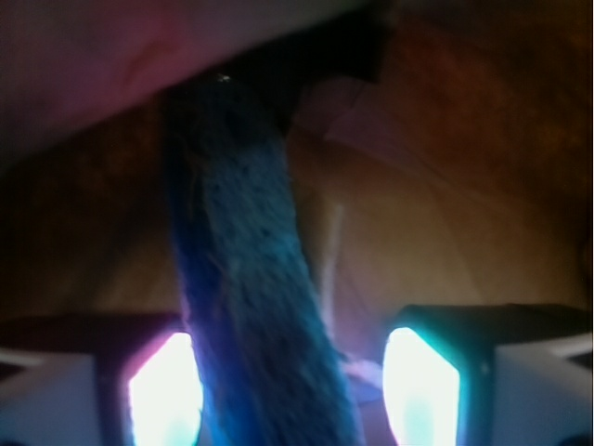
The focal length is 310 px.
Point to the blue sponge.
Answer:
(246,278)

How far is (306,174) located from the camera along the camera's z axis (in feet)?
0.260
